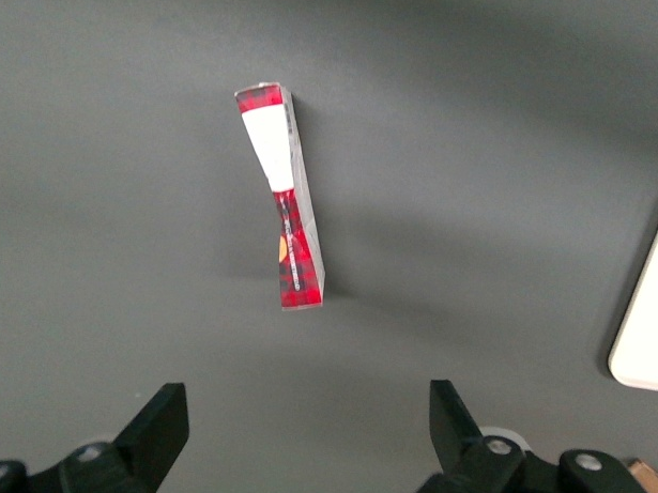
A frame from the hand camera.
[request] Any idea how far the surface at (x=75, y=162) is from the surface at (x=620, y=320)? Reply in plain English.
[reply] Somewhere around 689 mm.
[request] Let me know the depth of the surface at (x=215, y=108). Reply in plain English.
[reply] It's roughly 467 mm from the lens.
[request] Which is closer: the surface at (x=97, y=411), the surface at (x=389, y=251)? Reply in plain English.
[reply] It's the surface at (x=389, y=251).
[request] What distance is the surface at (x=178, y=354) from the camera at? Reply in plain English.
[reply] The depth is 552 mm.
